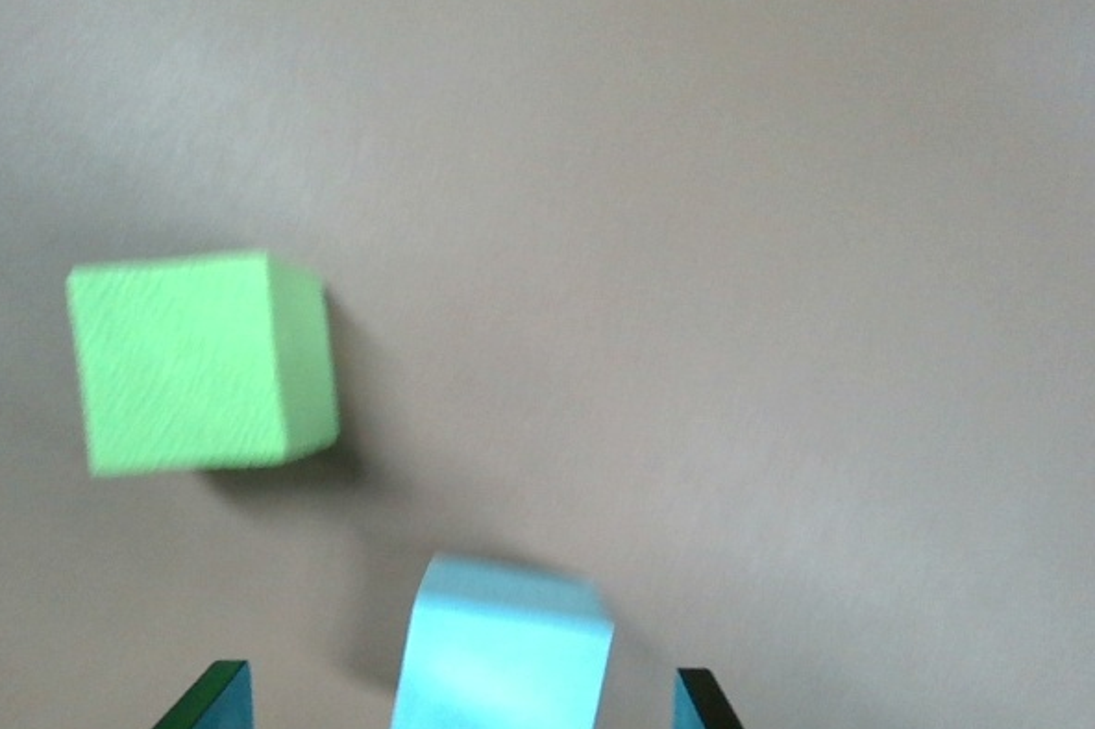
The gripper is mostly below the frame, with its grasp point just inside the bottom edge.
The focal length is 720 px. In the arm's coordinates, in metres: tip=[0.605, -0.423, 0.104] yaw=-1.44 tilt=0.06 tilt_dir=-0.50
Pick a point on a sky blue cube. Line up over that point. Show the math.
Sky blue cube: pixel (498, 683)
Where the gripper would land: (468, 632)
Offset right in the picture ≈ 0.008 m
Offset up in the picture ≈ -0.016 m
Picture right, in the arm's axes = (cos(yaw), sin(yaw)) = (cos(-1.44), sin(-1.44)) = (0.130, -0.991)
Picture up, in the arm's axes = (-sin(yaw), cos(yaw)) = (0.991, 0.130)
Move = offset right × picture right + offset up × picture up = 0.008 × (0.130, -0.991) + (-0.016) × (0.991, 0.130) = (-0.015, -0.010) m
Target = tip + move = (0.605, -0.423) + (-0.015, -0.010) = (0.590, -0.433) m
Length of the move = √((-0.015)² + (-0.010)²) = 0.018 m
Lined up before moving (within 0.02 m)? 0.018 < 0.02, so yes
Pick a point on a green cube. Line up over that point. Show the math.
Green cube: pixel (198, 363)
Where the gripper would land: (468, 632)
Offset right in the picture ≈ -0.078 m
Offset up in the picture ≈ 0.082 m
Picture right, in the arm's axes = (cos(yaw), sin(yaw)) = (cos(-1.44), sin(-1.44)) = (0.130, -0.991)
Picture up, in the arm's axes = (-sin(yaw), cos(yaw)) = (0.991, 0.130)
Move = offset right × picture right + offset up × picture up = -0.078 × (0.130, -0.991) + 0.082 × (0.991, 0.130) = (0.071, 0.088) m
Target = tip + move = (0.605, -0.423) + (0.071, 0.088) = (0.676, -0.335) m
Length of the move = √(0.071² + 0.088²) = 0.113 m
Lined up before moving (within 0.02 m)? 0.113 ≥ 0.02, so no
